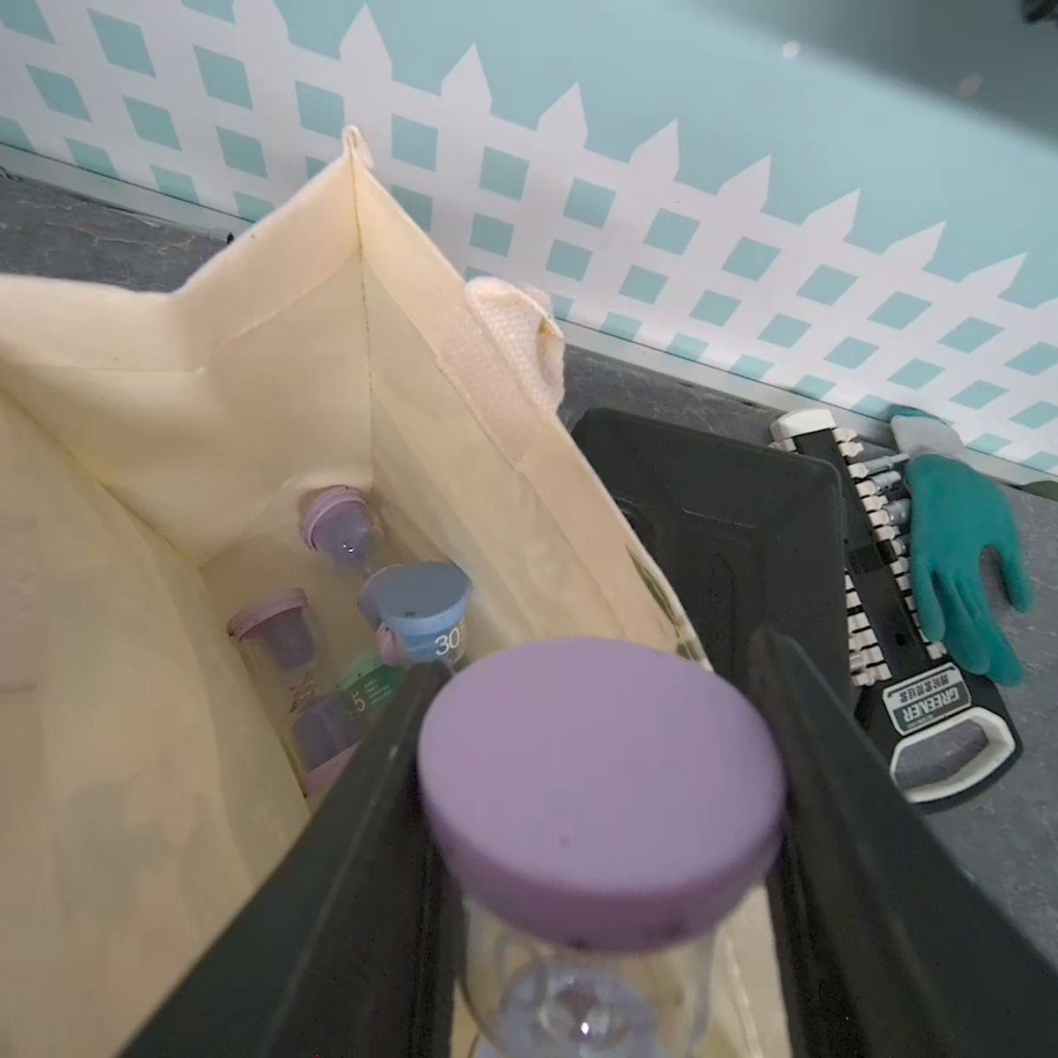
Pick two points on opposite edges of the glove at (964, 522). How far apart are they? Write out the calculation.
Physical span ≈ 19.4 cm
Opposite edges: (954, 433), (982, 674)
Span in pixels = √((982 − 954)² + (674 − 433)²) = 243 px
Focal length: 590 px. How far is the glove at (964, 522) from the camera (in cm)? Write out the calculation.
Distance from the camera = focal length × physical span ÷ span in pixels = 590 × 19.4 ÷ 243 = 47.1 cm
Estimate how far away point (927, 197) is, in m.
0.353
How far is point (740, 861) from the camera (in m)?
0.067
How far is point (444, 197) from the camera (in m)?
0.397
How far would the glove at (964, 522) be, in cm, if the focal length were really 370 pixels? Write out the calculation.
Distance from the camera = focal length × physical span ÷ span in pixels = 370 × 19.4 ÷ 243 = 29.5 cm
